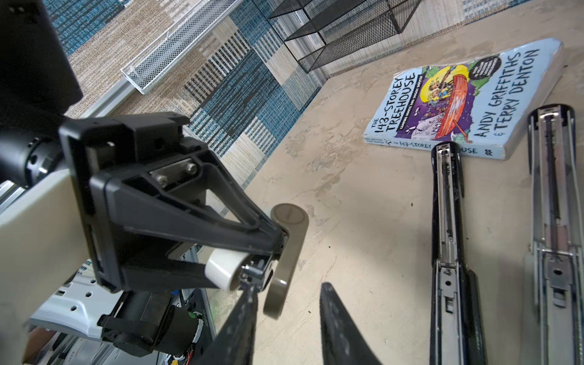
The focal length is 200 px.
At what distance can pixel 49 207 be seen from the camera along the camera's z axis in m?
0.093

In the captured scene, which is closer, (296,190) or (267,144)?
(296,190)

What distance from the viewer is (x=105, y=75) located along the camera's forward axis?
50.3 centimetres

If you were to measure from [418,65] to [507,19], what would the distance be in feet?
0.427

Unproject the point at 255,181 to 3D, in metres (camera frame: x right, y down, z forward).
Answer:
(-0.103, 0.005, 0.628)

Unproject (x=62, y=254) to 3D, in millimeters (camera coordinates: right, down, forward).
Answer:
(-113, 35, 102)

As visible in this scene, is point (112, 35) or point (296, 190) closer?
point (296, 190)

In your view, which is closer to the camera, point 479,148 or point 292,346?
point 479,148

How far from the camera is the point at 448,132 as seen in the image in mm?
260

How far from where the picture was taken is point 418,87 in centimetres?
33.5

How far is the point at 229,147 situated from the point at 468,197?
0.610 meters

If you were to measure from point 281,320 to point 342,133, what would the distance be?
357 millimetres

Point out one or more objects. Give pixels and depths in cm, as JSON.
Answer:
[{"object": "taupe lever", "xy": [289, 227], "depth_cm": 12.6}, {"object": "paperback book", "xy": [458, 104], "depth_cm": 27.0}, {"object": "white cylinder", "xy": [221, 268], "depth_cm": 9.9}]

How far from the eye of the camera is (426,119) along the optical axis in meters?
0.295

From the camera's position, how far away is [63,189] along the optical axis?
9.7 cm

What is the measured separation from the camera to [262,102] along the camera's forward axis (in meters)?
0.709

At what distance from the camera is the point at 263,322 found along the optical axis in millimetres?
301

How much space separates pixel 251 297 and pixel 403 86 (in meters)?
0.400
